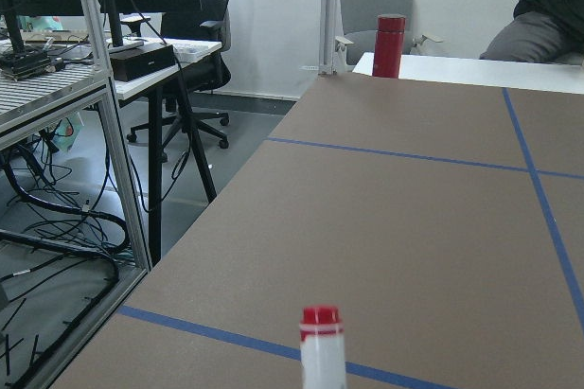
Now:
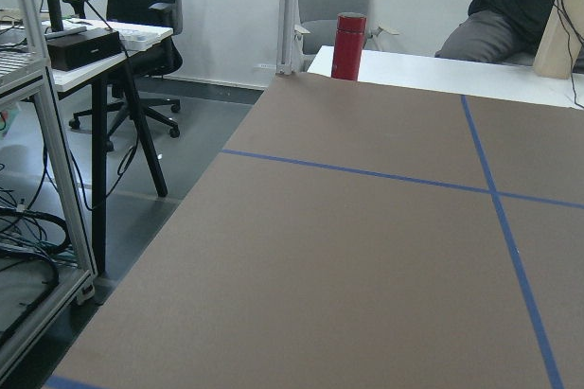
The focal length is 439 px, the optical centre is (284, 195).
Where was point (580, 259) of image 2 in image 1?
out of view
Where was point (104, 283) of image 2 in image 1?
hidden
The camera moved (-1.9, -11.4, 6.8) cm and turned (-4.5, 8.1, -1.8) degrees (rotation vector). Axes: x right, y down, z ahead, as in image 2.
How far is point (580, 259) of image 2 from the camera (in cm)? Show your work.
In image 1: out of view, so can't triangulate
Estimated depth ≈ 54.7 cm
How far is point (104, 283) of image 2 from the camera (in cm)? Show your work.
In image 1: hidden, so can't triangulate
Estimated depth ≈ 151.5 cm
